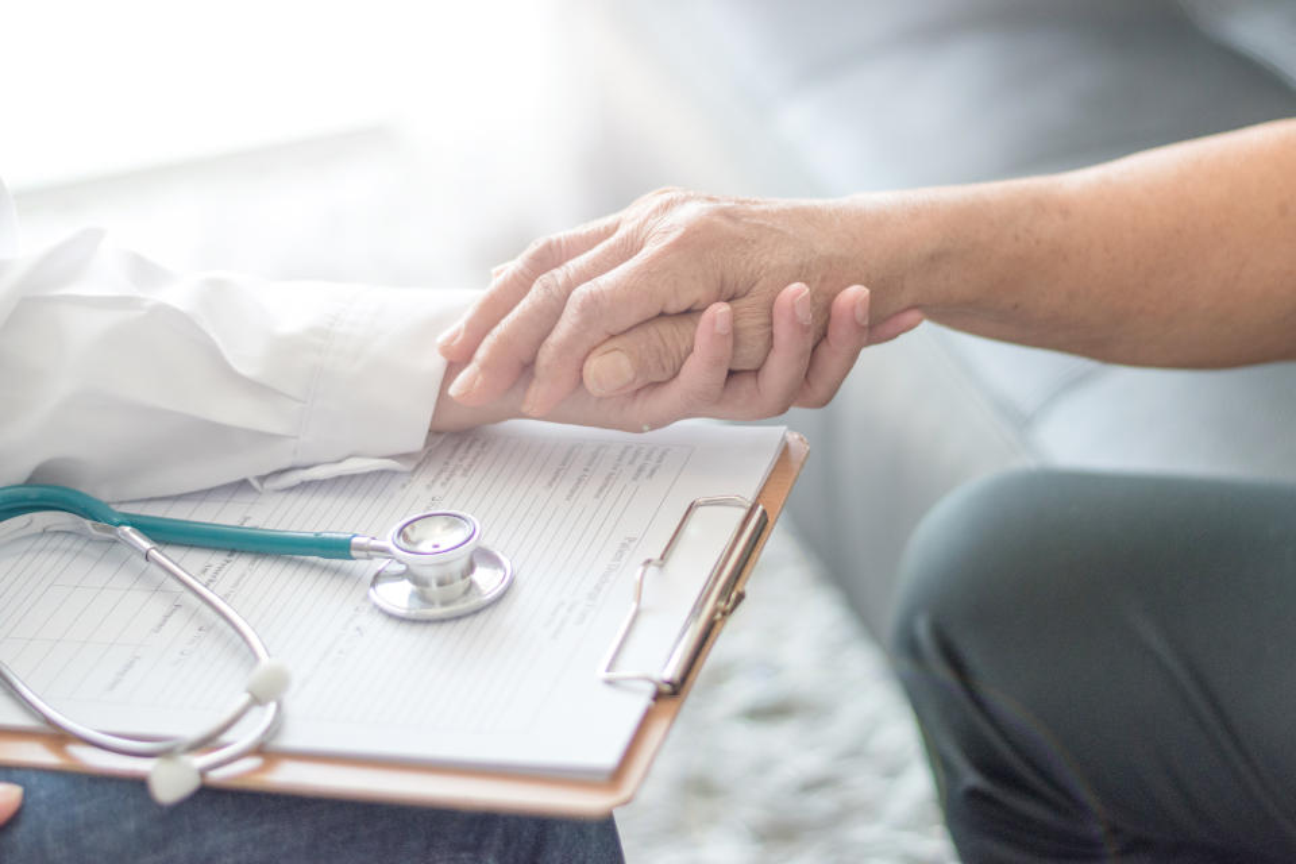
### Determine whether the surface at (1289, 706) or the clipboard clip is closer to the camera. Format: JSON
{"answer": "clipboard clip"}

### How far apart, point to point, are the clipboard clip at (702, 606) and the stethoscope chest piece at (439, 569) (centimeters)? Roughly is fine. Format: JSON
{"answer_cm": 10}

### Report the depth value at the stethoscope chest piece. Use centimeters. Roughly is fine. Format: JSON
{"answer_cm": 71}

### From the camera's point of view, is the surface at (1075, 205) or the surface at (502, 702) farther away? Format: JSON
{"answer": "surface at (1075, 205)"}

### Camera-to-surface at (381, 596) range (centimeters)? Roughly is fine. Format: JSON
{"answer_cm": 72}

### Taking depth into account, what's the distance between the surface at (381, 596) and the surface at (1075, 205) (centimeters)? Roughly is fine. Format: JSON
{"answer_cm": 42}

